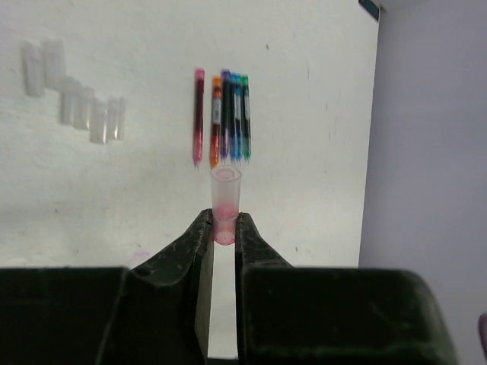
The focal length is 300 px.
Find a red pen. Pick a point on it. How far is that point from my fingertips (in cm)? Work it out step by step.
Where the fingertips would meet: pixel (227, 219), depth ≈ 14.9 cm
Red pen: pixel (200, 72), depth ≈ 36.4 cm
Ahead = object depth - fingertip depth = 36.4 - 14.9 = 21.5 cm
Right of the fingertips ≈ -4.0 cm
Down from the fingertips ≈ -15.5 cm
Distance = √(ahead² + right² + down²) = √(21.5² + (-4.0)² + (-15.5)²) = 26.8 cm
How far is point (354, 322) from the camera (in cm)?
3.0
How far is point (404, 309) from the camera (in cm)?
3.1
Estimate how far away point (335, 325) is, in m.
0.030
